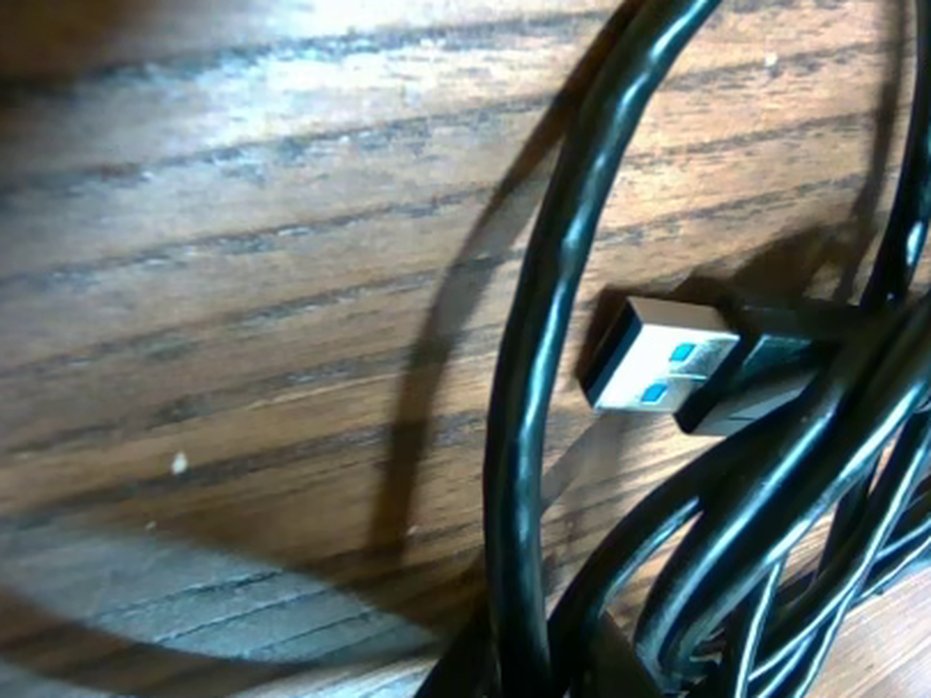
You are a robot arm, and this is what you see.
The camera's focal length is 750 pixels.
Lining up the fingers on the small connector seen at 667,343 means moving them 1 centimeter to the right and 4 centimeters up.
